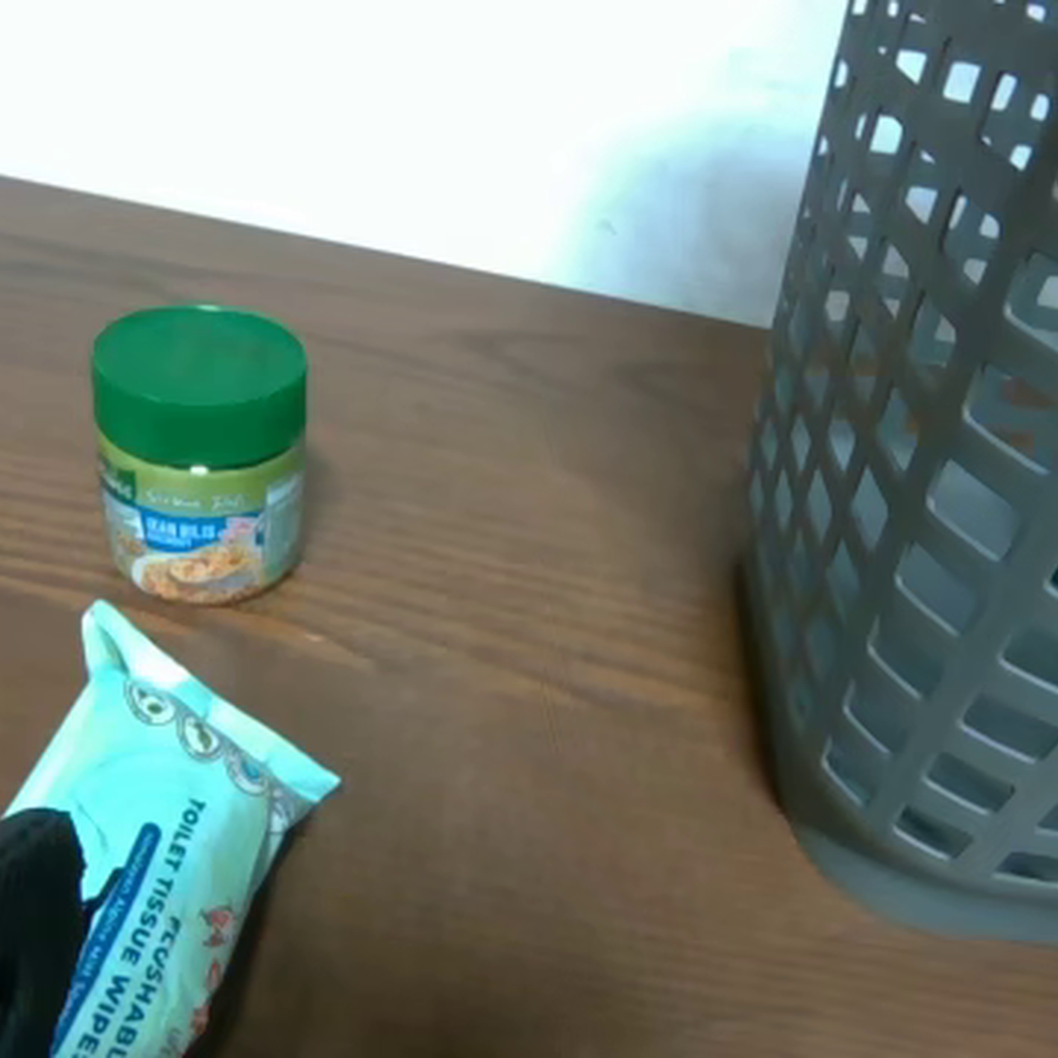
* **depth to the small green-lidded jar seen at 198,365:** 29.7 centimetres
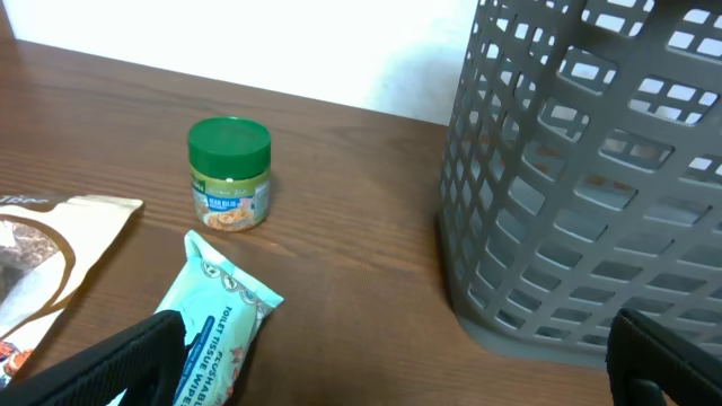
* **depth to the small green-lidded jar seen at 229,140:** 29.7 centimetres
